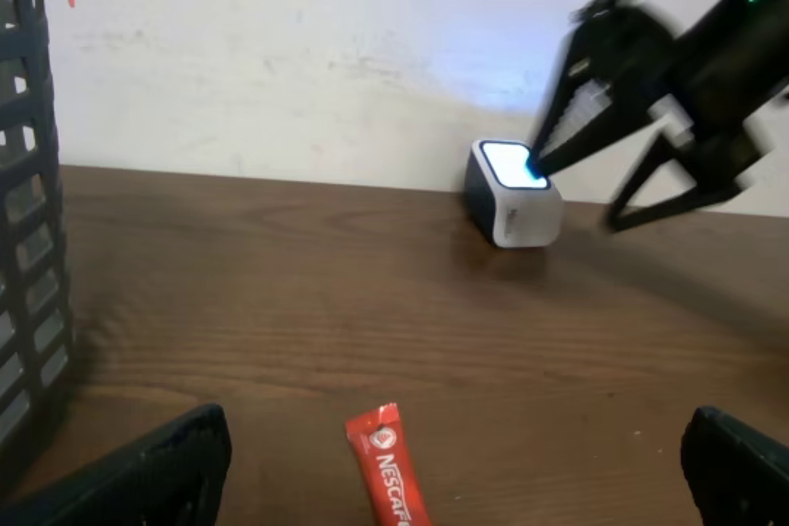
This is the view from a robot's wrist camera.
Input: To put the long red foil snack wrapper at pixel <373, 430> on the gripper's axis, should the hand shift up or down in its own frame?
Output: Down
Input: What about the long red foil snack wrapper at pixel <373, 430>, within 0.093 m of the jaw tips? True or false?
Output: False
